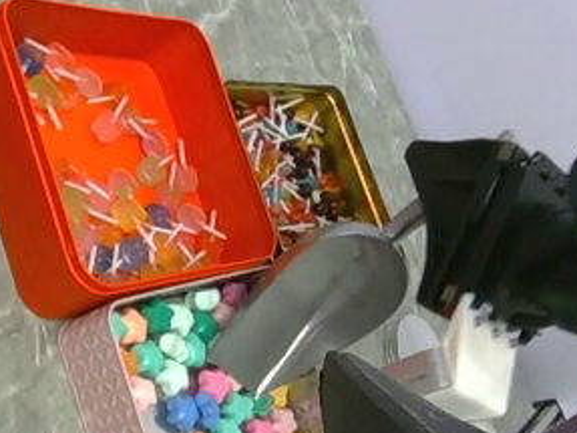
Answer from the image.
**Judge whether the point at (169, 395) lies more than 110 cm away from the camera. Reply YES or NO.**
NO.

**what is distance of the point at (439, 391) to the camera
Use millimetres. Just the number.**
418

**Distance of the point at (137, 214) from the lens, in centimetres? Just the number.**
51.6

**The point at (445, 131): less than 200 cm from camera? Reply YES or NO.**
YES.

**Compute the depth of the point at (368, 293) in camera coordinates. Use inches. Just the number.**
20.7

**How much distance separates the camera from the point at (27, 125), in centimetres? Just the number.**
42.5

